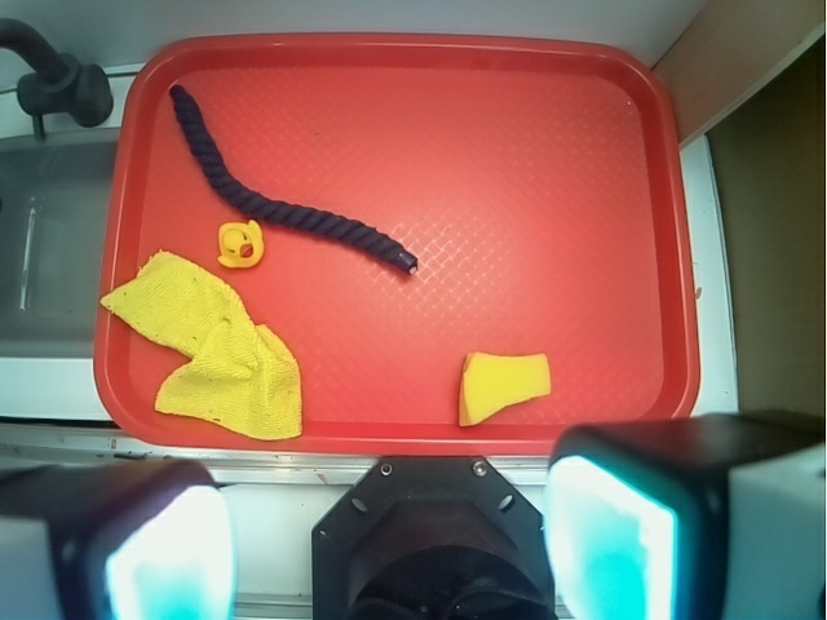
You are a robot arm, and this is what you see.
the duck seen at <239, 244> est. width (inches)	1.2
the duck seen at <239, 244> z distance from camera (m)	0.281
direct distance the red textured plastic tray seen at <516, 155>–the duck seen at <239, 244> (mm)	206
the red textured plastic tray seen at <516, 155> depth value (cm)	30.7
